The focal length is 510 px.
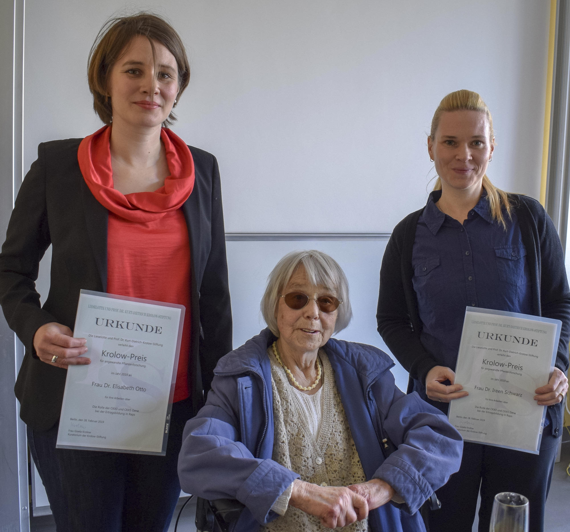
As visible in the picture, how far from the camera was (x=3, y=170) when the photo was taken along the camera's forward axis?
7.80 ft

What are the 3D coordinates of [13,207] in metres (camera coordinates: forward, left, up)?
(2.45, 1.30, 0.28)

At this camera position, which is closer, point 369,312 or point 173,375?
point 173,375

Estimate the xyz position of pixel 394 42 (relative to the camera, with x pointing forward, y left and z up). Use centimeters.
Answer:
(307, -66, 134)

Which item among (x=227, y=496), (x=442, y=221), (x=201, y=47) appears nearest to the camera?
(x=227, y=496)

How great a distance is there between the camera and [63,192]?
1413 mm

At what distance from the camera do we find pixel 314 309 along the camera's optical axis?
1703 millimetres

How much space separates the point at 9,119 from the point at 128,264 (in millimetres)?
1424

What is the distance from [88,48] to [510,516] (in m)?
2.58

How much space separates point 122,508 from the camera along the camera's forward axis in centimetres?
150

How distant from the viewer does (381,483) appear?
1426 mm

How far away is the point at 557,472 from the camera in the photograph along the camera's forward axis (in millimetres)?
3514

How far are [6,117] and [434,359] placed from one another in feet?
7.04

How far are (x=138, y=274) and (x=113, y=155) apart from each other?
372 mm

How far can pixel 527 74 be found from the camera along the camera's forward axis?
3.41 metres

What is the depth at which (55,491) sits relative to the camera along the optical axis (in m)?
1.43

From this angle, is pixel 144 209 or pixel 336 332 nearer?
pixel 144 209

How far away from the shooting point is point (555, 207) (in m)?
3.49

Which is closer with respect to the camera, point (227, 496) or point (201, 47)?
point (227, 496)

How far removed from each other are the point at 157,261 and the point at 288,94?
174 cm

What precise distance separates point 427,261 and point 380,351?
356 mm

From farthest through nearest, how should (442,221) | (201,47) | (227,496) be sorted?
1. (201,47)
2. (442,221)
3. (227,496)

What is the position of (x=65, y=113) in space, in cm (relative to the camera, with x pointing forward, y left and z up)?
(248, 107, 74)
